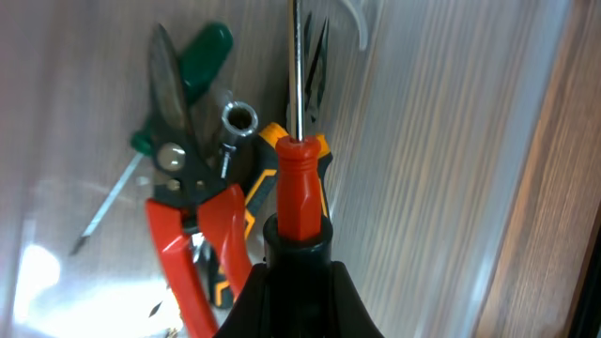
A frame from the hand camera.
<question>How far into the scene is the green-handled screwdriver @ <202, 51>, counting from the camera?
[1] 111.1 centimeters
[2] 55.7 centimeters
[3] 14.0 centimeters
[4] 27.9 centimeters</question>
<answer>3</answer>
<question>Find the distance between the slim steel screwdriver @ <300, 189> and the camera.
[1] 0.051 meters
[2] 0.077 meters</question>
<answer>2</answer>
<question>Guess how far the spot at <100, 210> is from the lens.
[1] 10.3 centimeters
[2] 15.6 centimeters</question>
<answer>2</answer>
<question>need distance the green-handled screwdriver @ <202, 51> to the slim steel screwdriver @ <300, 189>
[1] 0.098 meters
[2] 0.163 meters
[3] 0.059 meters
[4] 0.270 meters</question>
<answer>1</answer>
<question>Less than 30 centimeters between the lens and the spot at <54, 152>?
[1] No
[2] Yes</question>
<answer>2</answer>
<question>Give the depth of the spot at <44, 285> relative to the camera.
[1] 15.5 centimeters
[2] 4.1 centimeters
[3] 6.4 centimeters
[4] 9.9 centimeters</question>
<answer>1</answer>
